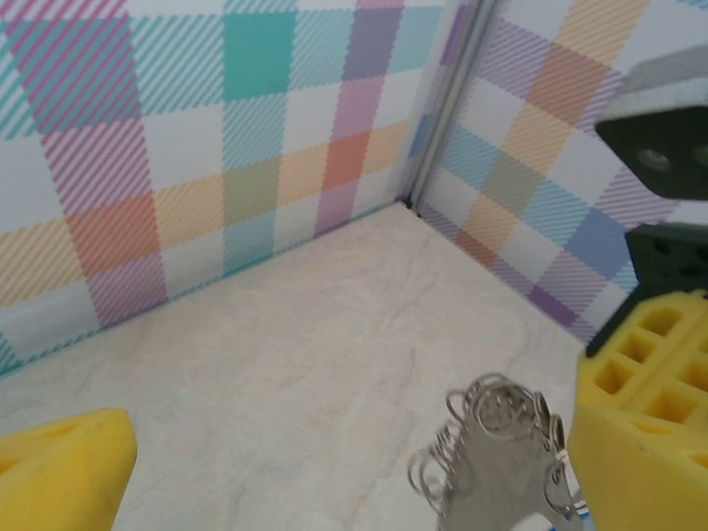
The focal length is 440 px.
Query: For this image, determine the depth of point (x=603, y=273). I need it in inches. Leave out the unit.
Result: 27.1
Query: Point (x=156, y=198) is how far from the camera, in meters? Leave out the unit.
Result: 0.484
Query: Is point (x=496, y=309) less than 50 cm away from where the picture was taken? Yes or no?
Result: No
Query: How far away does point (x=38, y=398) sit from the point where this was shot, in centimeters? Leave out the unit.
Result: 45.7
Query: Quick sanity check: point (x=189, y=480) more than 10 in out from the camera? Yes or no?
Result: Yes
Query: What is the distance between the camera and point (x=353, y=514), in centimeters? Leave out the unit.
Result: 43.7
